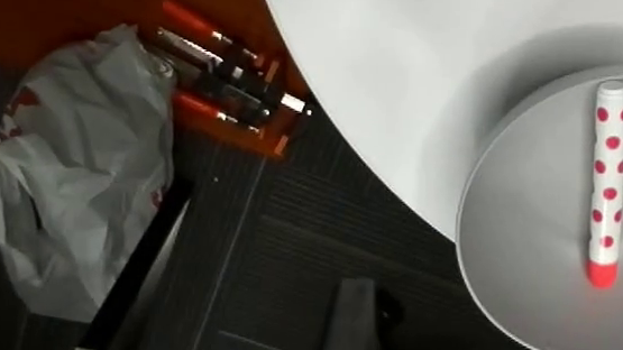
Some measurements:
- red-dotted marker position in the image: (607, 183)
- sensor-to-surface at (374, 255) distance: 1.38 m
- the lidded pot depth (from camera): lidded pot not found
